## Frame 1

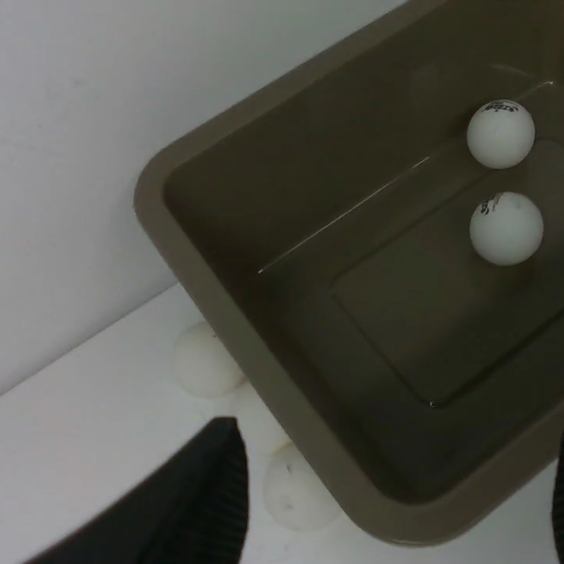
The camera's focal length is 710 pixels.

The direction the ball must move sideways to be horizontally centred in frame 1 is left.
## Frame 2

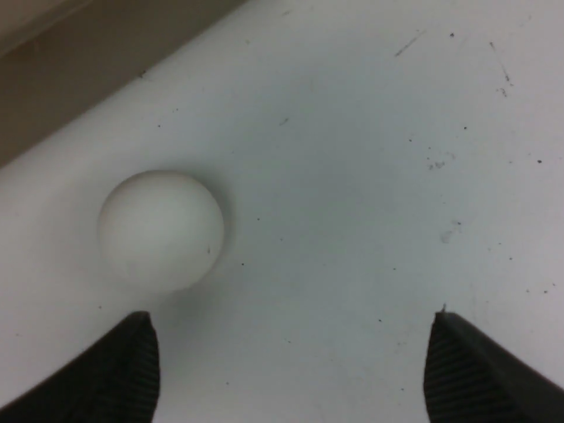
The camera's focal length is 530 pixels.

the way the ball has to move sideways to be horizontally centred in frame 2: right.
